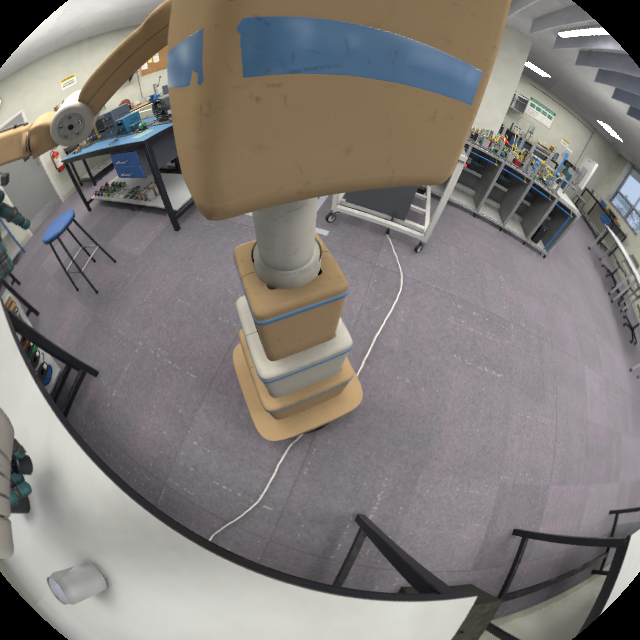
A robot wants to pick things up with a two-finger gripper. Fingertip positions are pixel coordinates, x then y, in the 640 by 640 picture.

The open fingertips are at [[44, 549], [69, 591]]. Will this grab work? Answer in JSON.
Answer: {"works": false, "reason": "finger_hits_object"}

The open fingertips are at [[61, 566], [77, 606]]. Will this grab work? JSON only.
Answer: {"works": true}

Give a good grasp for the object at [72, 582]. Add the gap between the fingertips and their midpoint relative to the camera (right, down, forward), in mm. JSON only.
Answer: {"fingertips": [[54, 565], [82, 607]], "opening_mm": 86, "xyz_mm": [-423, 448, 47]}

